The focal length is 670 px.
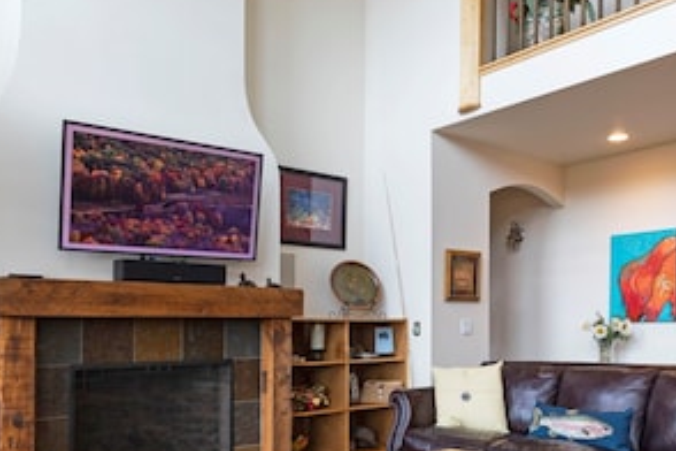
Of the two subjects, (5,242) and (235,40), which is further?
(235,40)

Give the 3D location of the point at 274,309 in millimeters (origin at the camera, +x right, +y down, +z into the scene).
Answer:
(-393, 537, 4161)

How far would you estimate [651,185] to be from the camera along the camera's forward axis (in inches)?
220

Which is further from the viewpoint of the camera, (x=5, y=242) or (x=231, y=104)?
(x=231, y=104)

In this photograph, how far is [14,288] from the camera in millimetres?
3256

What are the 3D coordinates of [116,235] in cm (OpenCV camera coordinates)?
(-123, 7, 376)

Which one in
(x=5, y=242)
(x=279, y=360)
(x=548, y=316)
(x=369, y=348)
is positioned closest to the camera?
(x=5, y=242)

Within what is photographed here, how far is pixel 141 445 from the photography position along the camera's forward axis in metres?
3.83

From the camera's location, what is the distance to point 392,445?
3.78 meters

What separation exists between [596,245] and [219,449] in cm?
376

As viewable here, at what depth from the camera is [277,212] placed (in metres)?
4.53

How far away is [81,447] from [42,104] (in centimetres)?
186

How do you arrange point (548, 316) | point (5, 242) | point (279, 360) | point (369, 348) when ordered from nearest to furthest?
point (5, 242), point (279, 360), point (369, 348), point (548, 316)

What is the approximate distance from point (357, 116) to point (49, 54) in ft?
8.30

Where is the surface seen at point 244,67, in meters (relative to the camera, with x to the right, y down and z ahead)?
(-0.65, -1.07, 4.86)

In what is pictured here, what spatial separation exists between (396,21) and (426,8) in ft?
0.99

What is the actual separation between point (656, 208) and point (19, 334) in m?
4.79

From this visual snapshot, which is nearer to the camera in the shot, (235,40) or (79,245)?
(79,245)

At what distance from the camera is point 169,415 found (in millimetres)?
3958

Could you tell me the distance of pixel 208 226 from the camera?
4112 mm

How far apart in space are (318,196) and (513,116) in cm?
154

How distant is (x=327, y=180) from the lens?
528 centimetres

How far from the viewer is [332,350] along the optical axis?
4.83 metres
